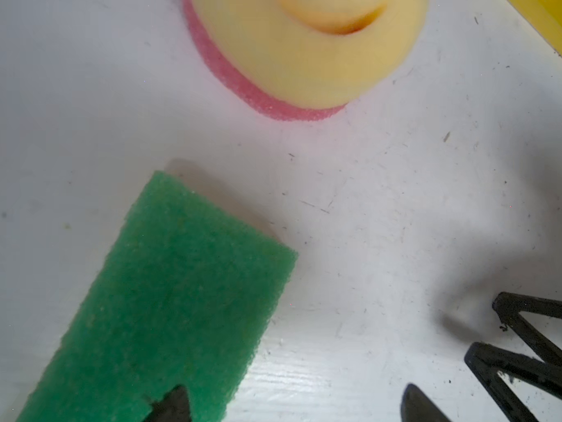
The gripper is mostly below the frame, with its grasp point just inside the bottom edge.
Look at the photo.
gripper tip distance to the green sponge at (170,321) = 2.1 in
